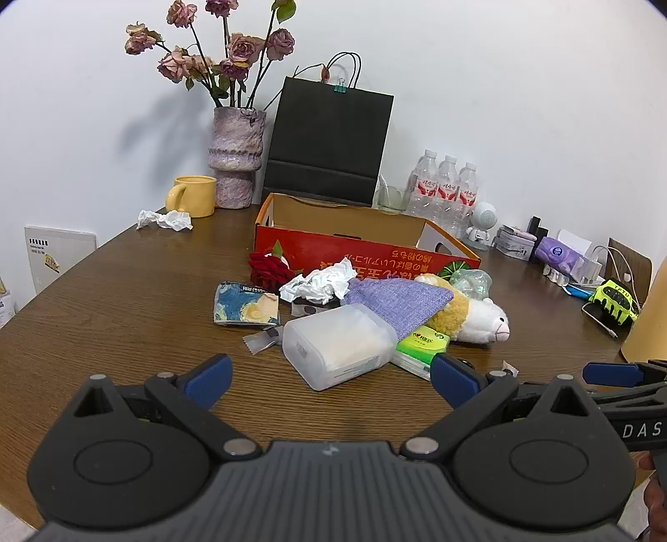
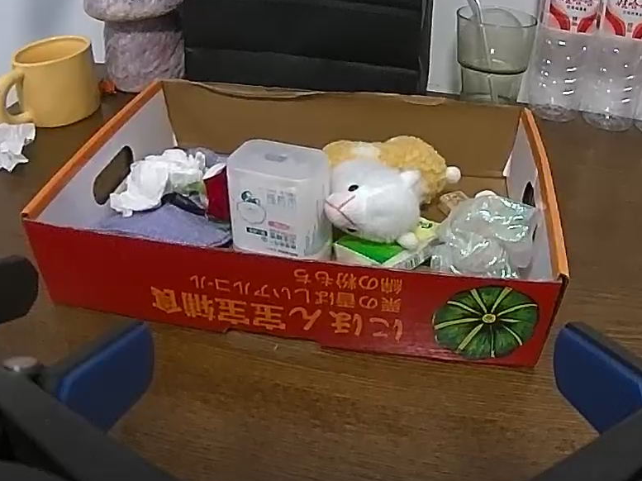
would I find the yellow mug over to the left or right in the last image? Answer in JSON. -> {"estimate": "left"}
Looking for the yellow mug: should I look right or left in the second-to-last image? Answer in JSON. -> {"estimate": "left"}
